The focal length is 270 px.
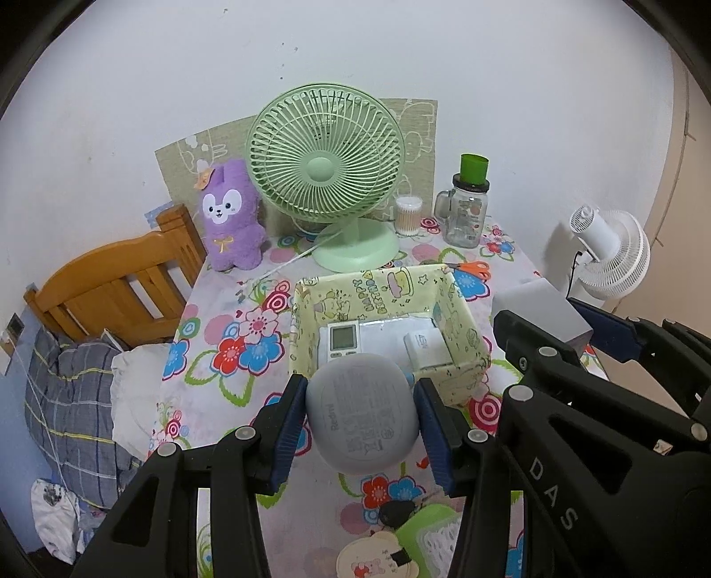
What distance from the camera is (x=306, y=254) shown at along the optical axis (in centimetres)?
54.2

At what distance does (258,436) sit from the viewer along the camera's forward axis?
70mm

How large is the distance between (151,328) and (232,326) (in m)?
0.54

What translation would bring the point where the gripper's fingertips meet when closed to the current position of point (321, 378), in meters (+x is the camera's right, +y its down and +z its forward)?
(-0.015, -0.008, -0.023)

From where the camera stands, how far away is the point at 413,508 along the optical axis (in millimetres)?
231

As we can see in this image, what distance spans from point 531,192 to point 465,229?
0.33 metres

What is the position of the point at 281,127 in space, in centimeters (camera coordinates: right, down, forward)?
(-9.4, -22.2, 26.7)

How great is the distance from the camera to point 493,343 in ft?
1.20

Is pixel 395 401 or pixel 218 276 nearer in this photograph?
pixel 395 401

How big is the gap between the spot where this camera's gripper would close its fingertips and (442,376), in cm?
13.7

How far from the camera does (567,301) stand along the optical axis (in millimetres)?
112

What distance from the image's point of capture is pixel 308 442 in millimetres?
293

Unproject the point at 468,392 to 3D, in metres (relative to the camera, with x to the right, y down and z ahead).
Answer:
(0.123, 0.093, 0.282)

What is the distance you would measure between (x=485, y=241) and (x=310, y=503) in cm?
57.6

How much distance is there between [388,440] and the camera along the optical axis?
95 millimetres

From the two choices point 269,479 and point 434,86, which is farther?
point 434,86

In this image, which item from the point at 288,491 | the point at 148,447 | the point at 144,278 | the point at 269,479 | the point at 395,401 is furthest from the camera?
the point at 144,278

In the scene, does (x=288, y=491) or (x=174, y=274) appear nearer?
(x=288, y=491)

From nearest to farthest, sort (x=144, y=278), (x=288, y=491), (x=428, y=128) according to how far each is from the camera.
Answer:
1. (x=288, y=491)
2. (x=428, y=128)
3. (x=144, y=278)

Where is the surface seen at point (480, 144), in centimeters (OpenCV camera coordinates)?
(27.5, -37.8, 49.2)

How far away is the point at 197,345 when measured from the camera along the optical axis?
0.40 meters

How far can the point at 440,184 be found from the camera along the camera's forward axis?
1.852 ft

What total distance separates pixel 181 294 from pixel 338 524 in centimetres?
71.0

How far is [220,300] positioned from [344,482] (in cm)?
38.4

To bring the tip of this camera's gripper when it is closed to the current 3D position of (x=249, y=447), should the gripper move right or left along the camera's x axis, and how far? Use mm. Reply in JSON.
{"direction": "left", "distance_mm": 31}

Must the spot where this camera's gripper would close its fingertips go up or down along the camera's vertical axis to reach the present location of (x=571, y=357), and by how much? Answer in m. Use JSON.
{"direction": "up", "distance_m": 0.019}

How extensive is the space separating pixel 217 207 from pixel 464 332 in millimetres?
476
